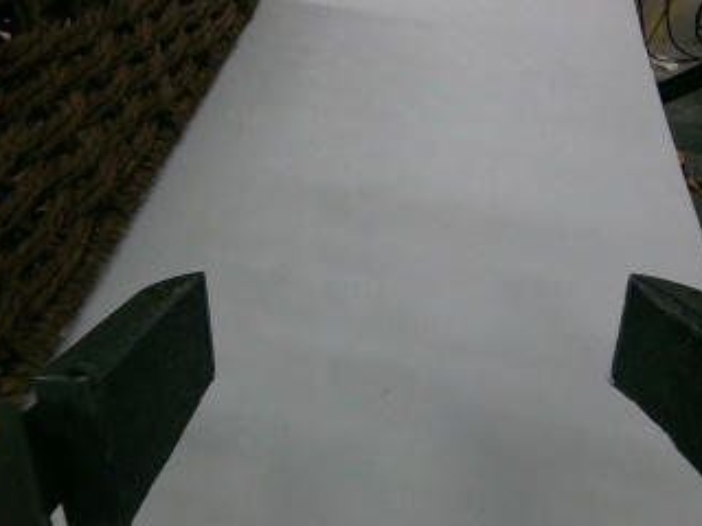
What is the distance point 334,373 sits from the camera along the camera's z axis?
161 millimetres

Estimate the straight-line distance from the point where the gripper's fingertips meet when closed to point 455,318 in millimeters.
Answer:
69

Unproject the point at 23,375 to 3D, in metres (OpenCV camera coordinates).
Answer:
(-0.099, 0.034, 0.148)

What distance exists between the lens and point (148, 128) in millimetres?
203

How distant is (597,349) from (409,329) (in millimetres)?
69

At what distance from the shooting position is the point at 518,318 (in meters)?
0.175

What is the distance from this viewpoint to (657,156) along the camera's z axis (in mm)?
228

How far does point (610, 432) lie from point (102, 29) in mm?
223

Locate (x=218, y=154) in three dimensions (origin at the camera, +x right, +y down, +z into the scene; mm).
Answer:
(-61, -50, 221)

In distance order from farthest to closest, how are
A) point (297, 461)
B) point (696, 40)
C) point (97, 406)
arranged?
1. point (696, 40)
2. point (297, 461)
3. point (97, 406)

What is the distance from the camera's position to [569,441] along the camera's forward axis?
0.149 metres

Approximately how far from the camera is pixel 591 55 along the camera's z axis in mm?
276

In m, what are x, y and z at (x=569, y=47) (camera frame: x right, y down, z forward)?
(0.132, -0.130, 0.280)

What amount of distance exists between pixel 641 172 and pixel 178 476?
232 millimetres

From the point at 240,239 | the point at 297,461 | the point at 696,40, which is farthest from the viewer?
the point at 696,40

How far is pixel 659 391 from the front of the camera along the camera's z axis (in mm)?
81

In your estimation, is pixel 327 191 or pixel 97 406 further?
pixel 327 191

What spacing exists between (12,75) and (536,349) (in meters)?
0.187

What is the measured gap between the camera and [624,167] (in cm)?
22.3

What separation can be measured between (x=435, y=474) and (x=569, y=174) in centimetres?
15.2

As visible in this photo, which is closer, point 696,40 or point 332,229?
point 332,229

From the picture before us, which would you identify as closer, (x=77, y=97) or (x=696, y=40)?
(x=77, y=97)

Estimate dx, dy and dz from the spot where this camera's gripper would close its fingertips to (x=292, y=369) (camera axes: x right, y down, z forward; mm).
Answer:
(-33, 29, 50)

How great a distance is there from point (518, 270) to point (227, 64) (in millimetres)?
189

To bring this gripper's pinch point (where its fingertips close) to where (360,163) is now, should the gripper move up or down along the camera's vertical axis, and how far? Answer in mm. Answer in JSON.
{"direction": "up", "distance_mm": 52}

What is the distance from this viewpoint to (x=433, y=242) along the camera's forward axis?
0.195 m

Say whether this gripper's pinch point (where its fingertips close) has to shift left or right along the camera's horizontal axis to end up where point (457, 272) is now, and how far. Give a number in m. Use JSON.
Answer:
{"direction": "right", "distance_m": 0.029}
